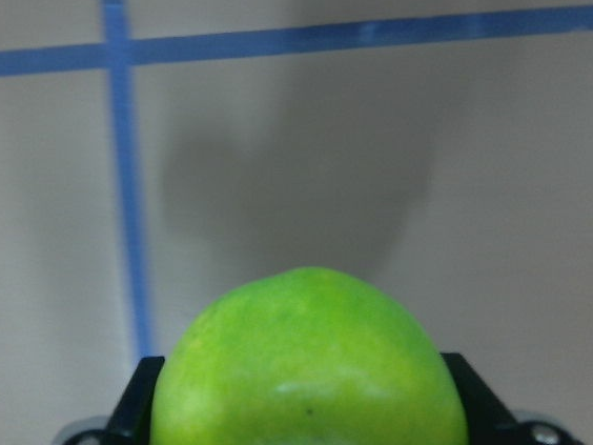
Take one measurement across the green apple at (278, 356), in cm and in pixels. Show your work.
Real span ≈ 7.2 cm
Edge pixels: (169, 356), (440, 356)
Span in the image = 440 - 169 = 271 px
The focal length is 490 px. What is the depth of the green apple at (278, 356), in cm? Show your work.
Depth = focal length · real span / span in the image = 490 · 7.2 / 271 = 13.0 cm
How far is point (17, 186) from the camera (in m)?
0.219
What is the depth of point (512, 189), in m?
0.227
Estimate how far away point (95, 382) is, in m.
0.247
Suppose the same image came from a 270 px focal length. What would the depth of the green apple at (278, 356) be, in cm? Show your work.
Depth = focal length · real span / span in the image = 270 · 7.2 / 271 = 7.2 cm
